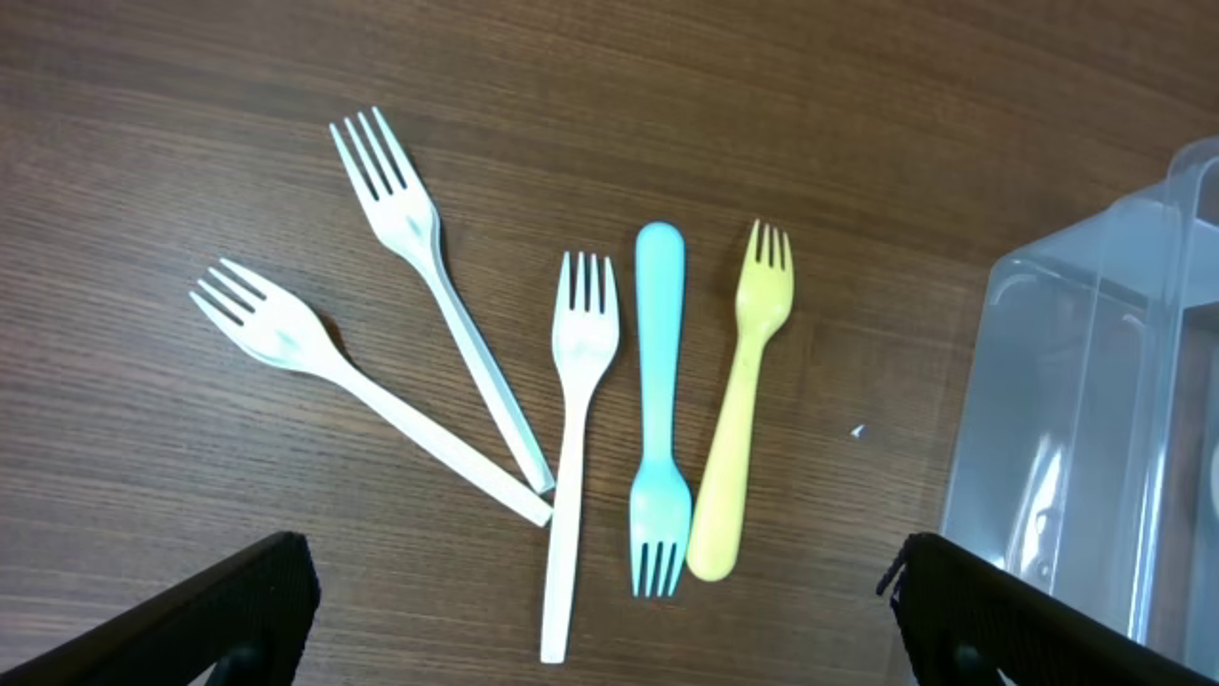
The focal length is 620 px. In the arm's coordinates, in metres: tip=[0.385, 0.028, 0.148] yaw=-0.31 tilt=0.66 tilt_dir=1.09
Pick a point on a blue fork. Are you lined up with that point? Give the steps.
Blue fork: at (658, 492)
Where the gripper would land if it went straight down: (556, 503)
Error right in the picture ≈ 0.041 m
Error up in the picture ≈ 0.005 m
Picture right, in the arm's axes = (cos(yaw), sin(yaw)) = (cos(-0.31), sin(-0.31)) = (0.952, -0.305)
Picture up, in the arm's axes = (-sin(yaw), cos(yaw)) = (0.305, 0.952)
Move = error right × picture right + error up × picture up = 0.041 × (0.952, -0.305) + 0.005 × (0.305, 0.952) = (0.041, -0.008) m
New position = tip + move = (0.385, 0.028) + (0.041, -0.008) = (0.426, 0.020) m
Distance to move = √(0.041² + (-0.008)²) = 0.042 m
Lined up (within 0.02 m)? 0.042 ≥ 0.02, so no
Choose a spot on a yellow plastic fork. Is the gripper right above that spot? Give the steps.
Yellow plastic fork: at (768, 275)
Where the gripper would land if it went straight down: (556, 503)
Error right in the picture ≈ 0.091 m
Error up in the picture ≈ 0.099 m
Picture right, in the arm's axes = (cos(yaw), sin(yaw)) = (cos(-0.31), sin(-0.31)) = (0.952, -0.305)
Picture up, in the arm's axes = (-sin(yaw), cos(yaw)) = (0.305, 0.952)
Move = error right × picture right + error up × picture up = 0.091 × (0.952, -0.305) + 0.099 × (0.305, 0.952) = (0.117, 0.066) m
New position = tip + move = (0.385, 0.028) + (0.117, 0.066) = (0.502, 0.094) m
Distance to move = √(0.117² + 0.066²) = 0.134 m
Lined up (within 0.02 m)? 0.134 ≥ 0.02, so no
